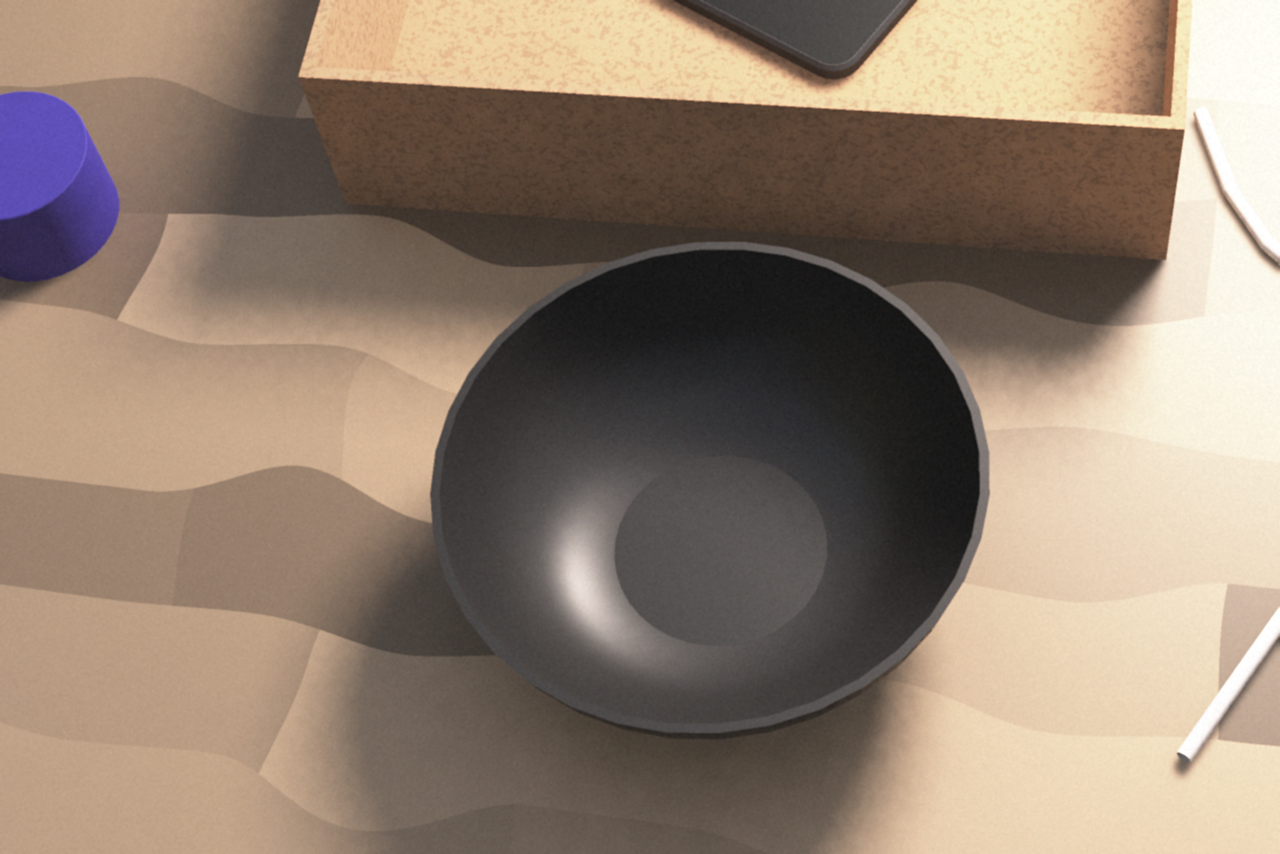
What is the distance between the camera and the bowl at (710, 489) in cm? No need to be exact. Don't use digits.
Eighty centimetres.
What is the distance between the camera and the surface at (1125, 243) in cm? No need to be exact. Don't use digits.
Eighty-two centimetres.
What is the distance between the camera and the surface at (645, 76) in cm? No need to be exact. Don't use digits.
Eighty-nine centimetres.
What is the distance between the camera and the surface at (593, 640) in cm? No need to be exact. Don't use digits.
Seventy-seven centimetres.
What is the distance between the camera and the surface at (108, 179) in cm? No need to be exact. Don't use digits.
Eighty-eight centimetres.
